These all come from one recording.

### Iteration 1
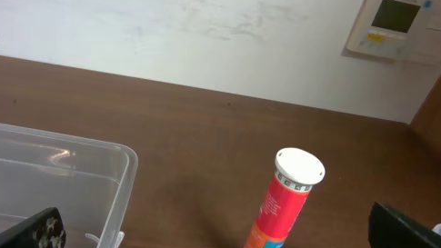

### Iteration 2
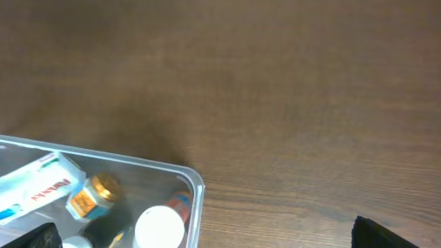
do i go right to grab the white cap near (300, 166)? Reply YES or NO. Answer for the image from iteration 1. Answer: YES

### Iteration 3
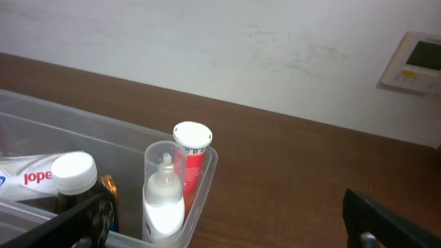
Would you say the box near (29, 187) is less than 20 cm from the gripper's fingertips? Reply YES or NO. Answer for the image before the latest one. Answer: NO
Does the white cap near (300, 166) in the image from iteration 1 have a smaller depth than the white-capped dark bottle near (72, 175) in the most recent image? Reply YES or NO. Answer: NO
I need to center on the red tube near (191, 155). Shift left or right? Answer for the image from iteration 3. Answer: Left
